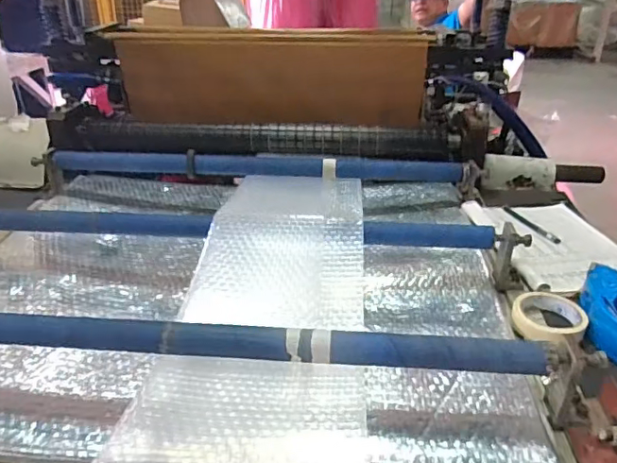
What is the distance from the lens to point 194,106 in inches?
59.65

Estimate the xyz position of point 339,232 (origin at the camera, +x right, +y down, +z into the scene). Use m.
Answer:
(0.046, 0.002, 0.767)

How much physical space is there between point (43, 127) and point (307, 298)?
84.7 cm

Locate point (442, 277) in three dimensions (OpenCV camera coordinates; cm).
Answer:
(20.9, 7.2, 82.0)

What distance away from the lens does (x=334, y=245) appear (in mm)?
742

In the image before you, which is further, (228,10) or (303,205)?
(228,10)

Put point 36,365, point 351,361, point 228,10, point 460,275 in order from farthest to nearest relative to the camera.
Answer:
1. point 228,10
2. point 460,275
3. point 36,365
4. point 351,361

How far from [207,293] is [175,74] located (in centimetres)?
97.9

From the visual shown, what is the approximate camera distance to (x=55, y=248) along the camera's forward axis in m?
0.910

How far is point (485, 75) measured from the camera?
1159mm

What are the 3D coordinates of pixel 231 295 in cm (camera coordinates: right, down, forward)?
(-9.9, 8.1, 67.1)

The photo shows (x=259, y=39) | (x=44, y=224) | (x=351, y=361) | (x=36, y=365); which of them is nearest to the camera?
(x=351, y=361)

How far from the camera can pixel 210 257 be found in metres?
0.725

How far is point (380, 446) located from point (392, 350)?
10.1 centimetres

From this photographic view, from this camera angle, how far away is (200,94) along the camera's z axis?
149.5cm

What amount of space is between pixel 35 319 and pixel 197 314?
0.588 ft

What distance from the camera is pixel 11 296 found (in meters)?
0.782

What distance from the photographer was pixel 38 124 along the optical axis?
1.179 m

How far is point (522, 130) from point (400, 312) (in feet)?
2.229

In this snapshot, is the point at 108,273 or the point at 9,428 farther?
the point at 108,273

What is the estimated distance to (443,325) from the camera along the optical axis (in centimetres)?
71.6

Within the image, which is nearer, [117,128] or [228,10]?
[117,128]

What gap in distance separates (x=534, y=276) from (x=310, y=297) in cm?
37.6
